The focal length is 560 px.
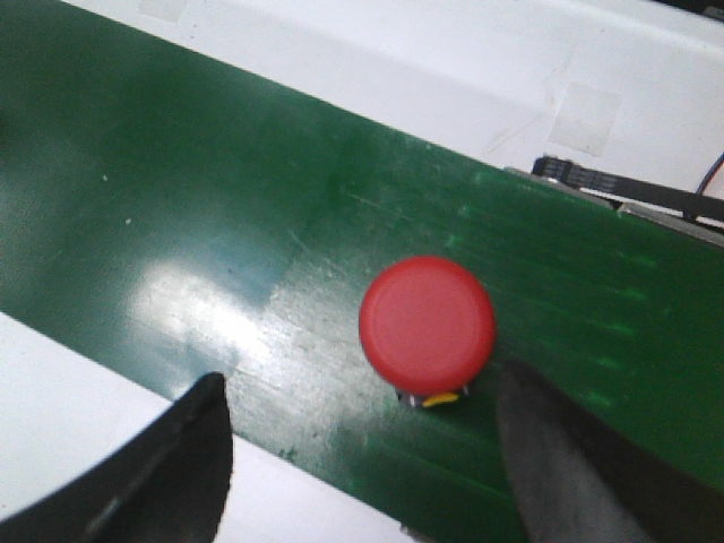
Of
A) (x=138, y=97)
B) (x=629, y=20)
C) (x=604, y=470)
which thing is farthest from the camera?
(x=629, y=20)

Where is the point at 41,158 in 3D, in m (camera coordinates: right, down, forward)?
(-0.152, -0.048, 0.270)

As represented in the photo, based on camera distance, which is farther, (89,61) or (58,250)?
(89,61)

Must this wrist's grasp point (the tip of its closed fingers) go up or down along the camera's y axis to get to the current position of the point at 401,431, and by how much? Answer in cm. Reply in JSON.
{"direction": "down", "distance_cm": 3.7}

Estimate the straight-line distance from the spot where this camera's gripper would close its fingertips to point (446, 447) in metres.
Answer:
0.115

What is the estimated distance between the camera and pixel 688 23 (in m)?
0.334

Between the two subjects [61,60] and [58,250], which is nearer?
[58,250]

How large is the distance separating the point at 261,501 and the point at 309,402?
0.093 metres

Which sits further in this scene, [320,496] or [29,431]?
[29,431]

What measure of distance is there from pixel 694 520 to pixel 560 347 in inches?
6.61

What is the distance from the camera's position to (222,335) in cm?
23.8

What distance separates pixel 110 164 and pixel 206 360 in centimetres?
10.6

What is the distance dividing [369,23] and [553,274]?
21.2 cm

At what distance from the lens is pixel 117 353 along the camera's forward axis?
0.241 m

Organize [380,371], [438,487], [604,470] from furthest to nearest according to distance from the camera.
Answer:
[438,487], [380,371], [604,470]

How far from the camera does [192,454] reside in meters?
0.091

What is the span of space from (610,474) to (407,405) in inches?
6.09

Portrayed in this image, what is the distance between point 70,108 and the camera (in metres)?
0.276

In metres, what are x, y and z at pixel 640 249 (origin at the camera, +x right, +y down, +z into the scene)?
(0.116, -0.004, 0.230)

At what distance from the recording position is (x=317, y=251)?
0.244m

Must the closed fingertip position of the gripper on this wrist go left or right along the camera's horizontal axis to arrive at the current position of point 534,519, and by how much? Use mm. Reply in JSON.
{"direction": "right", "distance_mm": 28}

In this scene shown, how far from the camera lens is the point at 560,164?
0.886 ft

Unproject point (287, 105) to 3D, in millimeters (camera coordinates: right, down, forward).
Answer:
(-33, -72, 264)

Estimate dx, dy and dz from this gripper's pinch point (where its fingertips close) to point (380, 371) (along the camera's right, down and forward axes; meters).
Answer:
(0.004, 0.003, 0.056)

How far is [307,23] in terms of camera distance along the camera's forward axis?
1.176 feet

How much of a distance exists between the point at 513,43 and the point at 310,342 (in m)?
0.228

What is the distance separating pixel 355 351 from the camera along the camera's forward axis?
9.12 inches
